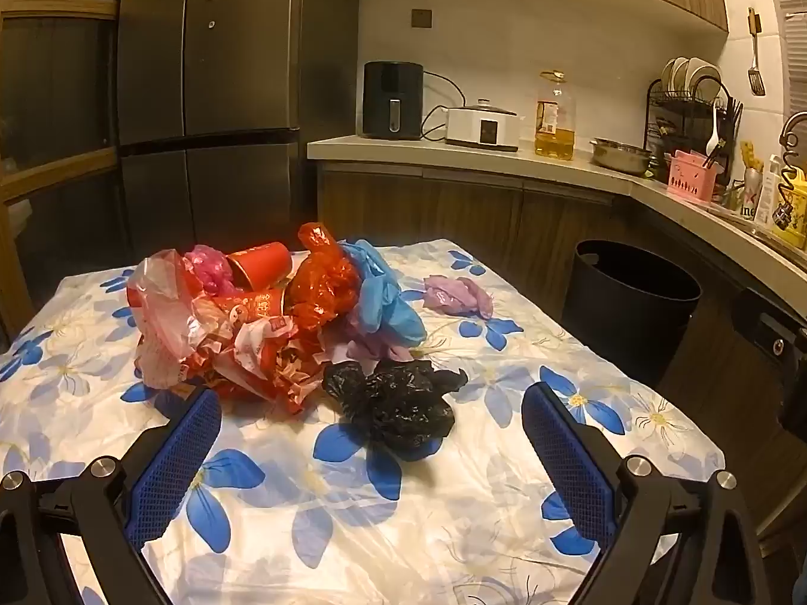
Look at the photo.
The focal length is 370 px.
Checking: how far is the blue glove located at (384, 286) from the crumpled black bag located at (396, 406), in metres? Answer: around 0.142 m
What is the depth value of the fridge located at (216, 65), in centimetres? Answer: around 85.5 cm
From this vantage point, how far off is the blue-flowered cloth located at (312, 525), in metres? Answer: around 0.202 m
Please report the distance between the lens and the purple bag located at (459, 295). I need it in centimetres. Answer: around 45.3 cm
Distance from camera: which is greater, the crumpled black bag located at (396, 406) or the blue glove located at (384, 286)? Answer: the blue glove
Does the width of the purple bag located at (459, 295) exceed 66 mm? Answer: no
